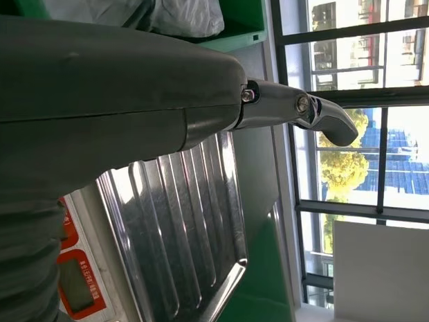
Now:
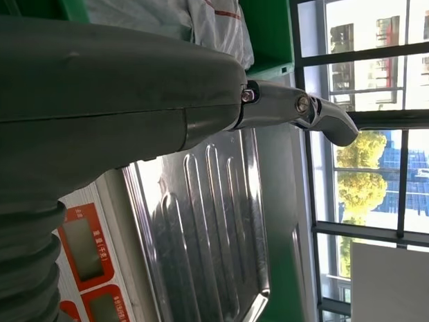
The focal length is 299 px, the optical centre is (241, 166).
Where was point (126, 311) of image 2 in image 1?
[94, 276]
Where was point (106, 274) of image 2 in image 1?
[70, 239]
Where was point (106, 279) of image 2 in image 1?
[71, 244]
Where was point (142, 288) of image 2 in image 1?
[109, 253]
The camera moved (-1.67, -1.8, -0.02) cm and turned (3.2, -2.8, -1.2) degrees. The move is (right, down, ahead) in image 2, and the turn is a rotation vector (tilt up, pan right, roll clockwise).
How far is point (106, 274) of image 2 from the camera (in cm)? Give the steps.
Same point in image 1: (70, 239)
Lens distortion: small
Without the rotation = (70, 239) rotated by (-3.2, 2.8, 1.2) degrees = (85, 251)
Shift in y = 251 - 274 = -23 px
Pixels from centre = 251 - 166 = 85 px
Depth = (focal length * move down - pixels from centre * move ahead) / shift = (299 * (-1.8) - 85 * (-0.02)) / (-23) = (-538.2 - (-1.7)) / (-23) = -536.5 / (-23) = 23.3 cm
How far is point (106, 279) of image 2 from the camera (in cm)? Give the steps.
Same point in image 1: (71, 244)
Lens distortion: small
Without the rotation = (71, 244) rotated by (-3.2, 2.8, 1.2) degrees = (86, 256)
Shift in y = 256 - 279 = -23 px
Pixels from centre = 256 - 166 = 90 px
Depth = (focal length * move down - pixels from centre * move ahead) / shift = (299 * (-1.8) - 90 * (-0.02)) / (-23) = (-538.2 - (-1.8)) / (-23) = -536.4 / (-23) = 23.3 cm
